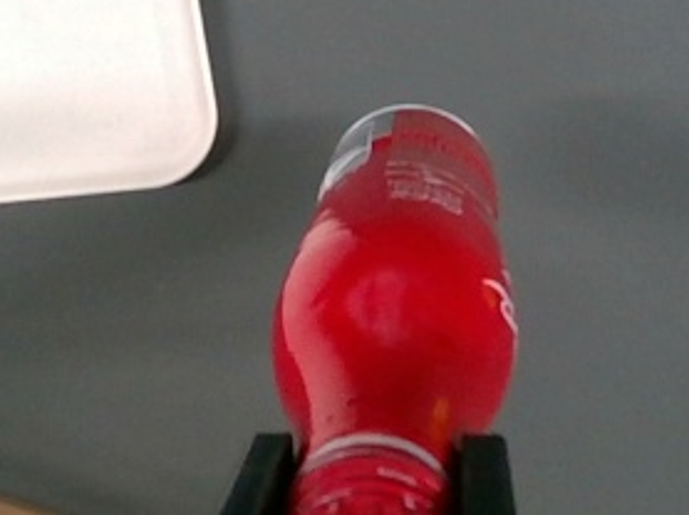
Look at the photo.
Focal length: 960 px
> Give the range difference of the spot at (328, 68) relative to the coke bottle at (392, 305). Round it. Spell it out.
Twenty-four centimetres.
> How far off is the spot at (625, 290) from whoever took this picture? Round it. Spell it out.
Forty-six centimetres.
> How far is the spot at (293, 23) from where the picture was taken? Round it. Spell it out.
Forty-one centimetres.
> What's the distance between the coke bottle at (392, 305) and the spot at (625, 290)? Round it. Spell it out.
Thirty-one centimetres.
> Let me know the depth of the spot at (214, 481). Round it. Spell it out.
Fifty-one centimetres.
